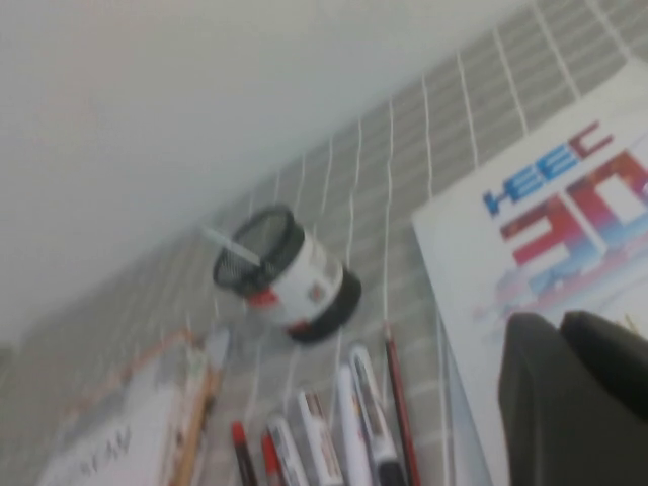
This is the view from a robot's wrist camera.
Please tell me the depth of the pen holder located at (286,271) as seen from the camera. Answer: around 49.3 centimetres
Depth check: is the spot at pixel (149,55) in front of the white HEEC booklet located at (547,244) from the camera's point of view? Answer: no
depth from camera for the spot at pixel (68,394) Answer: around 81.7 centimetres
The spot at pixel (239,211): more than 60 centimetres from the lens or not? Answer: yes
